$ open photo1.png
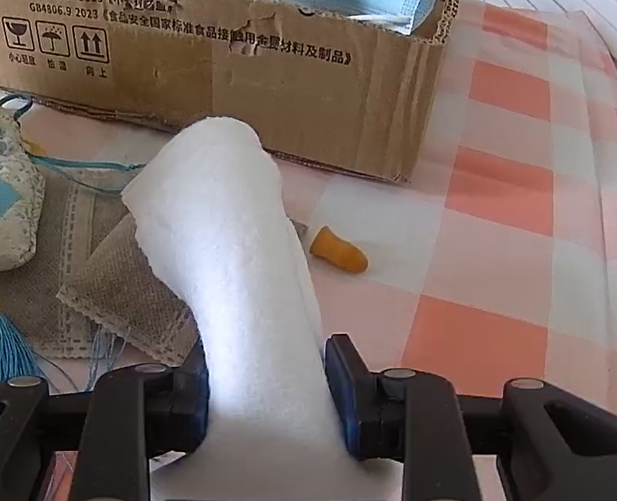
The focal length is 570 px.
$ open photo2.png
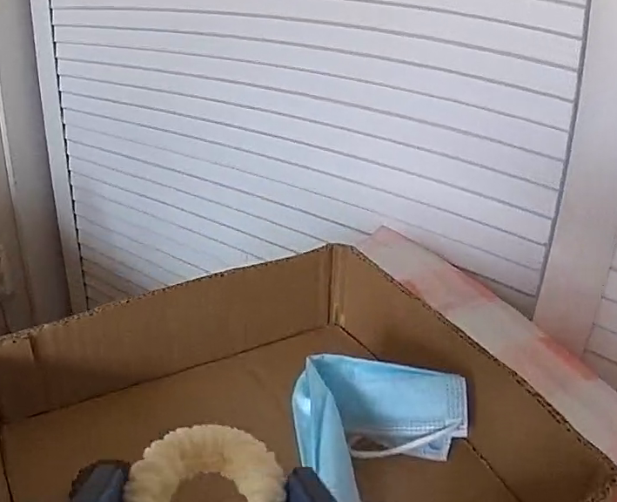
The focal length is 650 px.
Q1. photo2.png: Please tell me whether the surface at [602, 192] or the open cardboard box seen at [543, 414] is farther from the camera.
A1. The surface at [602, 192] is deeper.

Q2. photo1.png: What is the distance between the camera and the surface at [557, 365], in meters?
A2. The camera is 0.213 metres from the surface at [557, 365].

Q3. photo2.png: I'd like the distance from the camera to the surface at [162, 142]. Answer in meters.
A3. 0.787 metres from the camera.

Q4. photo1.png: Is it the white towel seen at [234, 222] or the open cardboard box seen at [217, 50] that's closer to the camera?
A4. The white towel is nearer.

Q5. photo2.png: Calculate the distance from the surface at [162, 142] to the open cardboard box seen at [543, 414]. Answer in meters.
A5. roughly 0.612 metres

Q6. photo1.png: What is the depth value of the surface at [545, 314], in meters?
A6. Estimated at 0.230 metres.

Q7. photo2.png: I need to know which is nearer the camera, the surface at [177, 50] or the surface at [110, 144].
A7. The surface at [177, 50] is nearer the lens.

